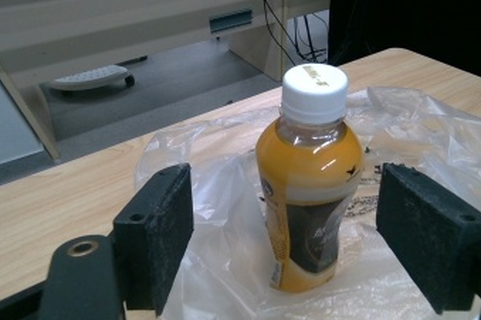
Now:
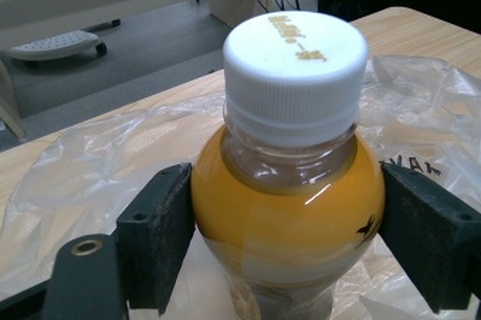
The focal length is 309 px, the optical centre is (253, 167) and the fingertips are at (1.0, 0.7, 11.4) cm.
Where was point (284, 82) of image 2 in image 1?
[310, 94]
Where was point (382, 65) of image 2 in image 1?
[374, 93]
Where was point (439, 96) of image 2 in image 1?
[415, 115]
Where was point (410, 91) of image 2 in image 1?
[395, 112]
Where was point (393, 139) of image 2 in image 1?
[388, 151]
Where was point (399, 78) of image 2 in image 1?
[386, 102]
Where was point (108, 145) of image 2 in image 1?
[182, 143]
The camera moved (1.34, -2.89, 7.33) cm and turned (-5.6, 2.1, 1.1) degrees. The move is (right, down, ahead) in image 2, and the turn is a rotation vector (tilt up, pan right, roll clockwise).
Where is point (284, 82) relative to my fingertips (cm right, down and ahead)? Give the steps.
Same point in image 1: (310, 94)
Lens distortion: small
Corrected for the turn = (310, 94) rotated by (5.6, -2.1, -1.1) degrees = (298, 61)
Disparity in y = 61 - 82 = -21 px
Pixels from centre = 61 - 167 = -106 px
Depth = (focal length × move down - pixels from centre × move ahead) / disparity = (309 × (-2.89) - (-106) × 7.33) / (-21) = (-893.01 - (-776.98)) / (-21) = -116.03 / (-21) = 5.5 cm
Right of the camera = (x - centre x) × depth / focal length = (284 - 253) × 5.5 / 309 = 0.6 cm
Down from the camera = (y - centre y) × depth / focal length = (82 - 167) × 5.5 / 309 = -1.5 cm
From the fingertips = (right, down, depth) - fingertips = (0.6, -1.5, 5.5) - (1.0, 0.7, 11.4) = (-0.4, -2.2, -5.9) cm
Is that point where the fingertips would close? no
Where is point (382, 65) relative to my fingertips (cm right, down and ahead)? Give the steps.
Same point in image 1: (374, 93)
Lens distortion: small
Corrected for the turn = (374, 93) rotated by (5.6, -2.1, -1.1) degrees = (363, 59)
Disparity in x = 363 - 382 = -19 px
Pixels from centre = 363 - 253 = 110 px
Depth = (focal length × move right - pixels from centre × move ahead) / disparity = (309 × 1.34 - 110 × 7.33) / (-19) = (414.06 - 806.3) / (-19) = -392.24 / (-19) = 20.6 cm
Right of the camera = (x - centre x) × depth / focal length = (382 - 253) × 20.6 / 309 = 8.6 cm
Down from the camera = (y - centre y) × depth / focal length = (65 - 167) × 20.6 / 309 = -6.8 cm
From the fingertips = (right, down, depth) - fingertips = (8.6, -6.8, 20.6) - (1.0, 0.7, 11.4) = (7.6, -7.5, 9.2) cm
Is that point where the fingertips would close? no
